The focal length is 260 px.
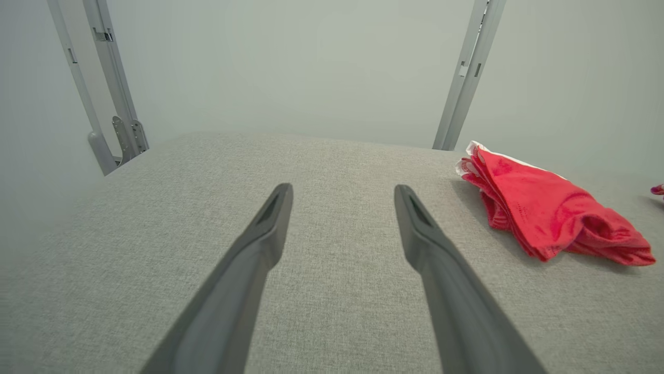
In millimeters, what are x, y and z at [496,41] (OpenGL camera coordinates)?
(427, 355, -632)

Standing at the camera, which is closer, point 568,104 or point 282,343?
point 282,343

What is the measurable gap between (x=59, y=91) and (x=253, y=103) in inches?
18.94

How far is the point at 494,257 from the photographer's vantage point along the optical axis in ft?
0.809

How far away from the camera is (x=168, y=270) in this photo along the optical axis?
0.710ft

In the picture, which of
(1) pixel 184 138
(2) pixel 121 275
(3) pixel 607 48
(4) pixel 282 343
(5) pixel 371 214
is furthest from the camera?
(3) pixel 607 48

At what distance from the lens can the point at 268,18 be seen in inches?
25.47

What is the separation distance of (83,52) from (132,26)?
0.149 metres

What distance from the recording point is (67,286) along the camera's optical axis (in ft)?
0.646

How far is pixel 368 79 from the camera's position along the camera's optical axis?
0.706 meters

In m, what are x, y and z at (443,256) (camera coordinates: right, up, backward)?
(0.032, -0.022, -0.071)

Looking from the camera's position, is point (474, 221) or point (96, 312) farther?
point (474, 221)

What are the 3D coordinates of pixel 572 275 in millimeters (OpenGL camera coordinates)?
(236, -95, -234)

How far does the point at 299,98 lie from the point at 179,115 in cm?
40.6

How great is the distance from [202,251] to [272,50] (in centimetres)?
62.2

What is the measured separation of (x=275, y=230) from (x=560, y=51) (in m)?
0.901

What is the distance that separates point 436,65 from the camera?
2.209 feet

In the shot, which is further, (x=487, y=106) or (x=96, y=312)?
(x=487, y=106)

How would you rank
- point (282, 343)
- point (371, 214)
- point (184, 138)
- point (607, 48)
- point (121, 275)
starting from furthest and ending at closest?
point (607, 48)
point (184, 138)
point (371, 214)
point (121, 275)
point (282, 343)

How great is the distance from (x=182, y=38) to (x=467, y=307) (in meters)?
0.883

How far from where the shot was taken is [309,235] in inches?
10.14

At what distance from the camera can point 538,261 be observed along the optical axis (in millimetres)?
245

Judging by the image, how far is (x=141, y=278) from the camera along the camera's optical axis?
0.685ft
